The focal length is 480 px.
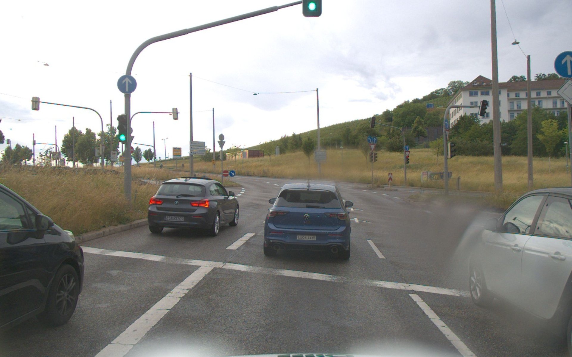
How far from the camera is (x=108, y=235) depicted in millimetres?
11750

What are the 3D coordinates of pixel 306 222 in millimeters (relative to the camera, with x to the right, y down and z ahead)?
(299, 831, 8921)

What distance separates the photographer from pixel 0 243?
4177 mm

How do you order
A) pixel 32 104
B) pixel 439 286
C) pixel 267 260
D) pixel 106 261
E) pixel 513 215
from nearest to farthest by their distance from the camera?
pixel 513 215, pixel 439 286, pixel 106 261, pixel 267 260, pixel 32 104

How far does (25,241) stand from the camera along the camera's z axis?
432 centimetres

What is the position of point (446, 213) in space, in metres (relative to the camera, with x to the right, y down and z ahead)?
(6.82, 1.58, 21.03)

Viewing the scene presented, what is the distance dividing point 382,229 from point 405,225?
1.76 metres

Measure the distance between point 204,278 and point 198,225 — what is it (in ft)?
14.3

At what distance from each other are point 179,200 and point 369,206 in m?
14.4

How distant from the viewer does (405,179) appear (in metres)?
51.9

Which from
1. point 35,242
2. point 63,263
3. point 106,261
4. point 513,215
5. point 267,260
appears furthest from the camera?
point 267,260

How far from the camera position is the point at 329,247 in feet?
29.1

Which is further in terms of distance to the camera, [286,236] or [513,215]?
[286,236]

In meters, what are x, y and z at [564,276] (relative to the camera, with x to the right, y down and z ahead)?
(2.47, 0.87, 4.34)

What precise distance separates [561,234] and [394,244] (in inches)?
296

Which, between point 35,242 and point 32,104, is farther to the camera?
point 32,104

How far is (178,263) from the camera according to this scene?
872cm

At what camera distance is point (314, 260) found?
9290 mm

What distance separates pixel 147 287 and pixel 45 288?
7.48ft

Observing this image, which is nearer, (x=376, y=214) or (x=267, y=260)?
(x=267, y=260)

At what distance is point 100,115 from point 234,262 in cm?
3430

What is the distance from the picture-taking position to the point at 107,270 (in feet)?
25.8

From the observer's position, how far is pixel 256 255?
384 inches
